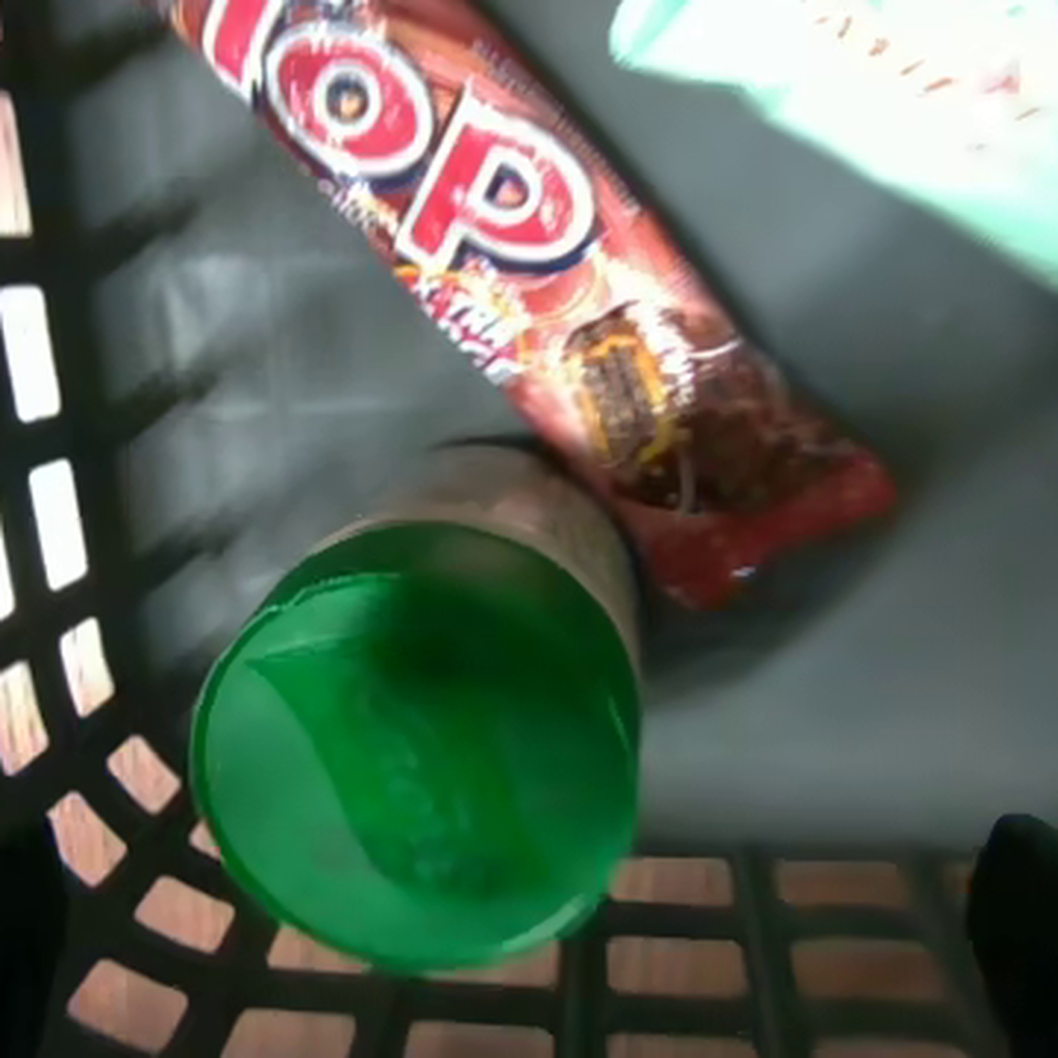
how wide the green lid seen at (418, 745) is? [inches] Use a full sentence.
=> The estimated width of the green lid seen at (418, 745) is 2.5 inches.
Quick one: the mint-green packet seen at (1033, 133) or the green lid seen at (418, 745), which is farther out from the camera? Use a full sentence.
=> Comparing how far the green lid seen at (418, 745) and the mint-green packet seen at (1033, 133) are from the camera, the farther is the mint-green packet.
